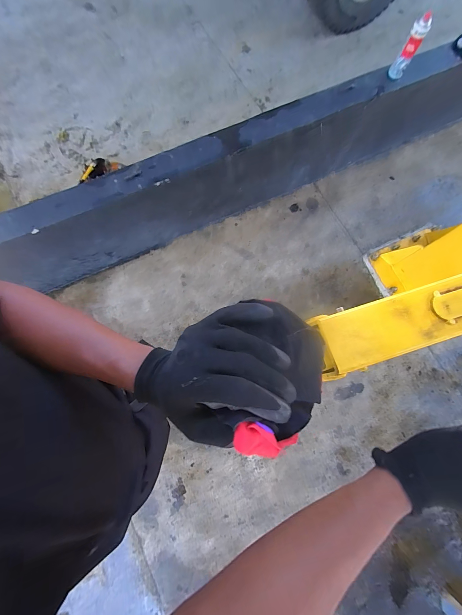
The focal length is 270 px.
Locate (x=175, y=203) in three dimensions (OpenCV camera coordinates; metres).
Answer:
(-0.264, -0.502, 1.285)

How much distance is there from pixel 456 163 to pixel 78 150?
254.1 centimetres

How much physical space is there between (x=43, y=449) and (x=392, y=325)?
1.466 feet

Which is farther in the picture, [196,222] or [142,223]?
[196,222]

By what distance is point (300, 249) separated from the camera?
5.127ft

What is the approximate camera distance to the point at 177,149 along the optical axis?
3.780 feet

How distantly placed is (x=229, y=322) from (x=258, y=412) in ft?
0.279

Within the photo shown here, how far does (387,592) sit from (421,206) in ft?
6.840

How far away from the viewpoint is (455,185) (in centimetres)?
180.6

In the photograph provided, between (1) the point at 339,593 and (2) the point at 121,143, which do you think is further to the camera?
(2) the point at 121,143

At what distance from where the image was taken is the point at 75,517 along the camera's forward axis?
0.296m

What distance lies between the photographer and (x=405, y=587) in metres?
1.215

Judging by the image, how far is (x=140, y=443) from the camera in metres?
0.461

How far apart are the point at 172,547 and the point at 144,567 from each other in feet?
0.508

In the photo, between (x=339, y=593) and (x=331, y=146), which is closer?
(x=339, y=593)

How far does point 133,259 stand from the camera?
1.538 metres

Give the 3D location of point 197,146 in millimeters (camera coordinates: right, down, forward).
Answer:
(-147, -703, 1161)

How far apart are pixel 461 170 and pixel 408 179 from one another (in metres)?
0.414

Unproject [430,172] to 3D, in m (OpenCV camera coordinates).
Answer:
(1.374, -0.928, 1.817)

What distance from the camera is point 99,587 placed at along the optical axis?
48.45 inches

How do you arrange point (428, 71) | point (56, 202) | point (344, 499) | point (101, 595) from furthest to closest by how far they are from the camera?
point (428, 71), point (101, 595), point (56, 202), point (344, 499)

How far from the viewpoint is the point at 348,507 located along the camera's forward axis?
0.922ft

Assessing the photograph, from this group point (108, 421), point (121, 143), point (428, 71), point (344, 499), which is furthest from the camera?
point (121, 143)
